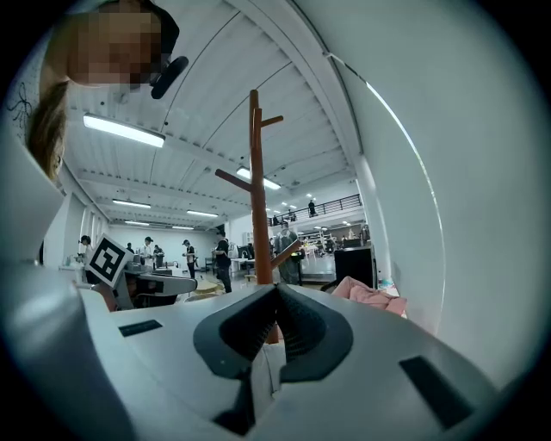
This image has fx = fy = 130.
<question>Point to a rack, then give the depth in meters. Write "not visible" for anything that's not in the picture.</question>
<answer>257,208, 0.3 m</answer>
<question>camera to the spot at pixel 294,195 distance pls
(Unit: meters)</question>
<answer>3.9</answer>
